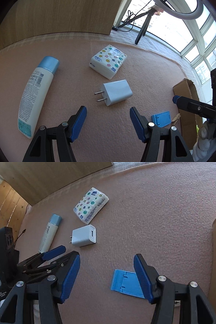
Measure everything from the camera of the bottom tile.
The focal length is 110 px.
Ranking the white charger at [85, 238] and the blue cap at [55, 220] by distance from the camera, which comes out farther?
The blue cap.

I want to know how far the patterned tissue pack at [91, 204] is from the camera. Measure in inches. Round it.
9 in.

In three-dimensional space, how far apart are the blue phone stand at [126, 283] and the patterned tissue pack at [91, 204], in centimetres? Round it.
16 cm.

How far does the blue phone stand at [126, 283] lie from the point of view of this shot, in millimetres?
156 mm.

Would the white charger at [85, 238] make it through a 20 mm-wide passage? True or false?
False.

